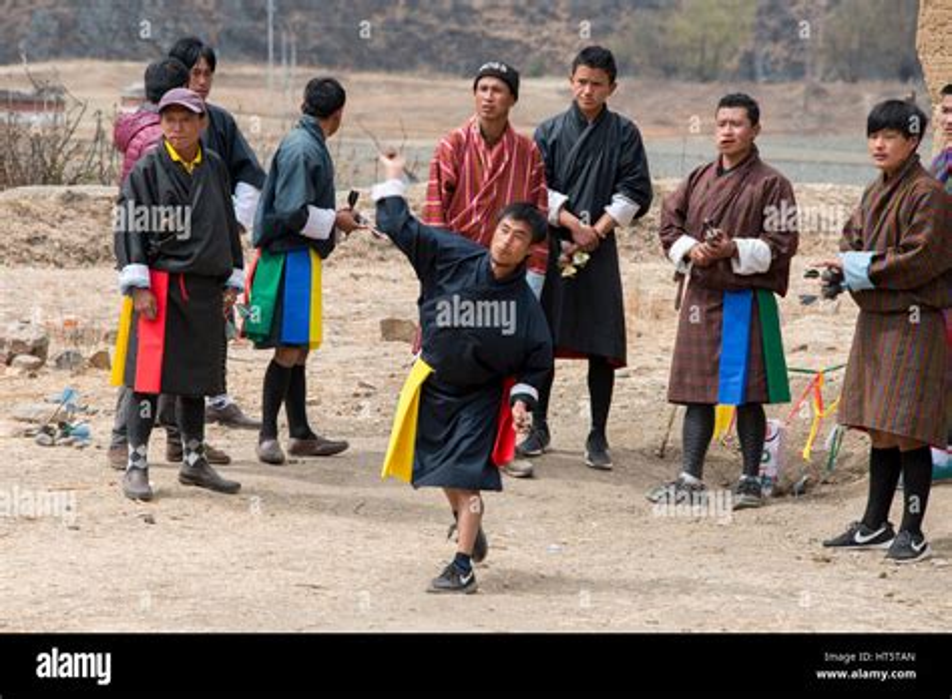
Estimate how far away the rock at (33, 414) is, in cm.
1893.0
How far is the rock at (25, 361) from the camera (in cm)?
2170.6
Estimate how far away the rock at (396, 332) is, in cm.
2489.2
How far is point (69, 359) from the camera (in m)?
21.979
